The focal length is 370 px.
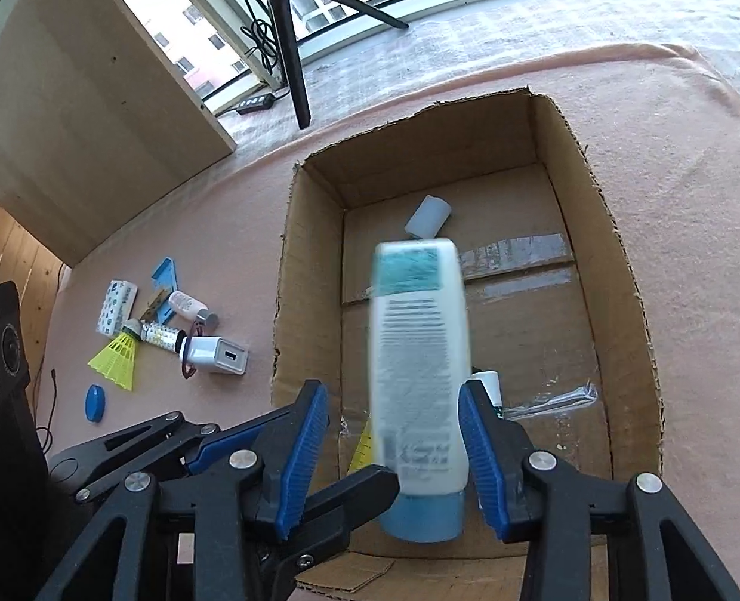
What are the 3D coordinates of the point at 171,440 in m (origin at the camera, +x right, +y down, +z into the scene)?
(-0.082, 0.057, 0.127)

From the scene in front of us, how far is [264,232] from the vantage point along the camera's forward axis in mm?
325

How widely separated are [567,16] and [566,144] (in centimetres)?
27.9

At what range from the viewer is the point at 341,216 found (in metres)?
0.273

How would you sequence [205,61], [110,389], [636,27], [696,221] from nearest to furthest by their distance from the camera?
[696,221], [636,27], [110,389], [205,61]

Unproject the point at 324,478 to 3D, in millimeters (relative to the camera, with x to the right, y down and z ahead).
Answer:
(-27, 103, 194)

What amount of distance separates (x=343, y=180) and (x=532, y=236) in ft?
0.440

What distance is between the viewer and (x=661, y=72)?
198 mm

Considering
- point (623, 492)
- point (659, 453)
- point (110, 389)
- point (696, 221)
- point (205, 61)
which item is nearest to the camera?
point (623, 492)

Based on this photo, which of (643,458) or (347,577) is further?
(347,577)

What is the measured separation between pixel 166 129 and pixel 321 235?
1.035 ft

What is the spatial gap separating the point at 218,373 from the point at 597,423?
0.279 metres

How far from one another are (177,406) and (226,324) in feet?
0.314

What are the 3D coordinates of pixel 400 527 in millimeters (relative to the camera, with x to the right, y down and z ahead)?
(12, 102, 143)

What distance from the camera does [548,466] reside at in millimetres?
73

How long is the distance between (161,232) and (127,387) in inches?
8.31

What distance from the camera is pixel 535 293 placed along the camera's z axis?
196 millimetres

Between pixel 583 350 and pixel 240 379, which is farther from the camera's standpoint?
pixel 240 379

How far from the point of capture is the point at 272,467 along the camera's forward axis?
0.077m

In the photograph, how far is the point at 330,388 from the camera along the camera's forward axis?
0.219m

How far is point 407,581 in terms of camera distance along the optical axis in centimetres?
14.3

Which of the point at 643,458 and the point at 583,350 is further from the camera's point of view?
the point at 583,350

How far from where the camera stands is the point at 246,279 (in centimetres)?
31.3
